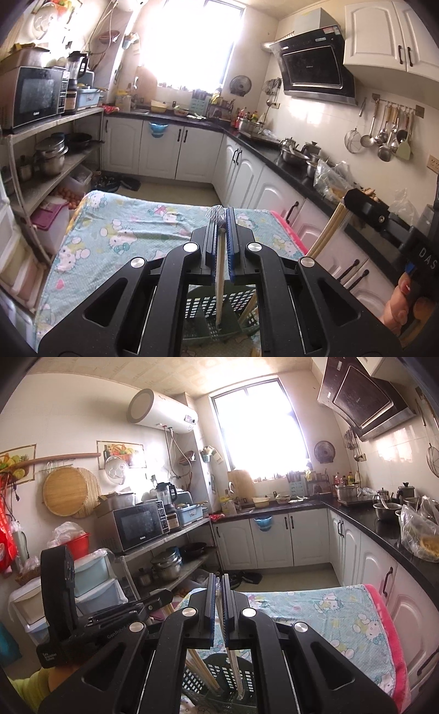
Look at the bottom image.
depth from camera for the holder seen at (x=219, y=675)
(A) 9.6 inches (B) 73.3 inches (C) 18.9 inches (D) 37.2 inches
(A)
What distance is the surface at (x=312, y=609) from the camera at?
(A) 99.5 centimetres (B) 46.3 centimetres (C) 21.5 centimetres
(B)
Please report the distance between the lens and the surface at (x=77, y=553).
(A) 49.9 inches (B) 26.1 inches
(B)
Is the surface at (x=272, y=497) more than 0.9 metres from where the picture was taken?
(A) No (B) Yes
(B)
